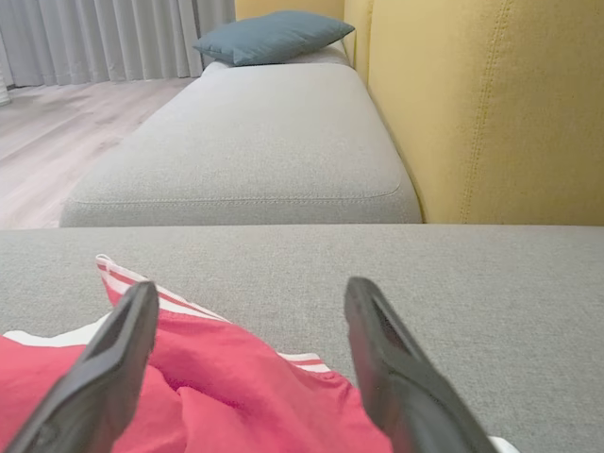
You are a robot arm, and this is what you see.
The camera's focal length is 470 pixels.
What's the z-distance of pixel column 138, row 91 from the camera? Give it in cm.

335.0

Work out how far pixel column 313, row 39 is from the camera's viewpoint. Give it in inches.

69.3

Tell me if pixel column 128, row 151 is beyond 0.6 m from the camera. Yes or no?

Yes

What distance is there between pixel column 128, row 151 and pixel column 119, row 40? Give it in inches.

133.5

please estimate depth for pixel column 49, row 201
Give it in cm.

155.8

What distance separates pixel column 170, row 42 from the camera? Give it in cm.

369.7

